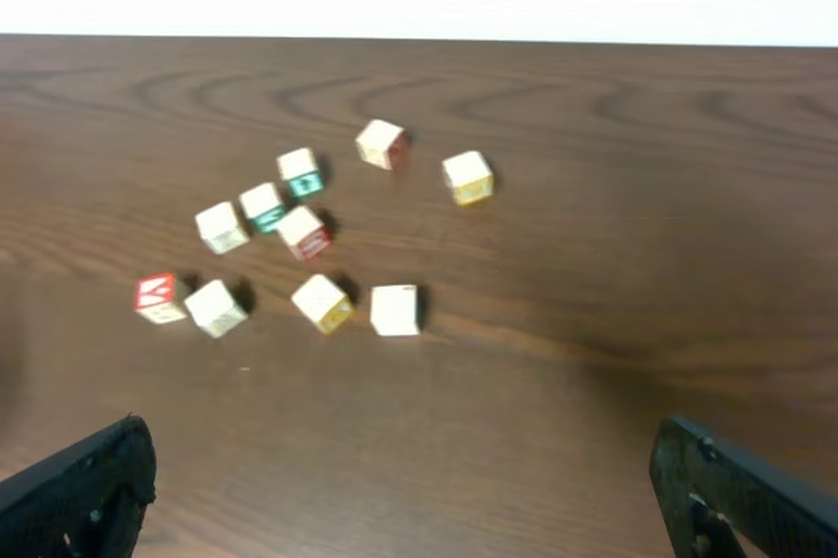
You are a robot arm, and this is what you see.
Input: How far do I shift left or right to line up with the block seen at column 325, row 304?
Output: left: 5.5 cm
Input: How much lateral travel brings the tool tip in line with the red-faced cube seen at column 162, row 292?
Output: left: 19.6 cm
Input: How much farther forward along the approach axis is the red-faced cube seen at column 162, row 292 than the fingertips?
Output: 30.4 cm
Input: How far to go forward till I'm level with the block seen at column 325, row 304?
Output: 27.1 cm
